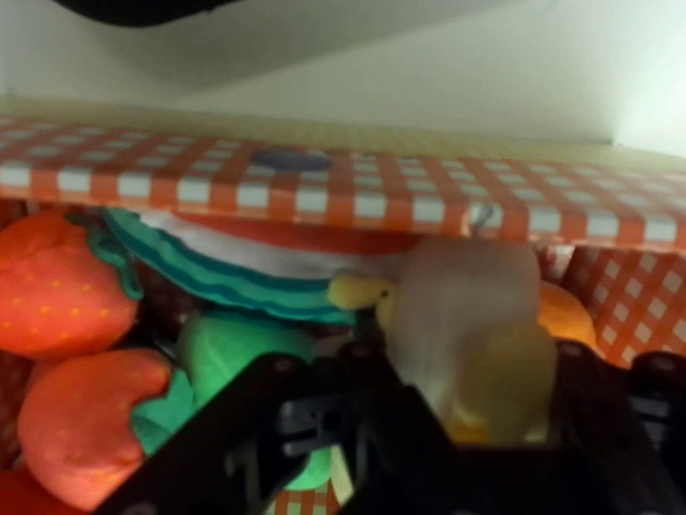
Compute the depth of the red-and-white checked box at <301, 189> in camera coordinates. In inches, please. 3.6 in
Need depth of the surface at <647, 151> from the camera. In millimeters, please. 187 mm
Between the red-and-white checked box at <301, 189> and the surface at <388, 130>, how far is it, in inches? 3.7 in
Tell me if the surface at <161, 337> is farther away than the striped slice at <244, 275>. yep
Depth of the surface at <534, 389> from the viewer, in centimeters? 11.8 cm
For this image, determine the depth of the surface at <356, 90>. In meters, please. 0.181 m
